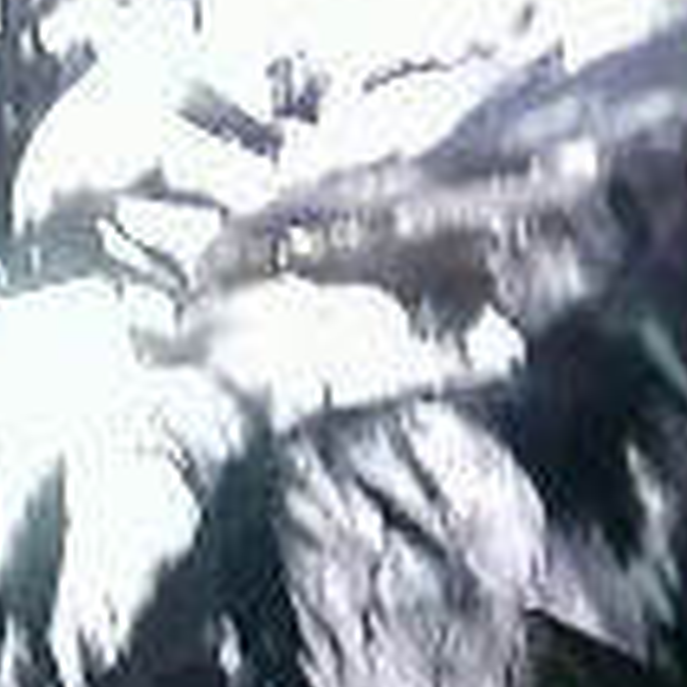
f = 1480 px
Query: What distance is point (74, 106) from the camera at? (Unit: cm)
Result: About 29.0 centimetres.
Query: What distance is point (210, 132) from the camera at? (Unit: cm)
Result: About 29.1 centimetres.
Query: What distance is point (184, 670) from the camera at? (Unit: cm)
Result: About 31.8 centimetres.
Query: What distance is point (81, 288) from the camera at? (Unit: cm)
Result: About 29.8 centimetres.
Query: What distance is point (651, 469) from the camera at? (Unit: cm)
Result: About 30.4 centimetres.
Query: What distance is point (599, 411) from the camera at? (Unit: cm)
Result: About 30.2 centimetres.
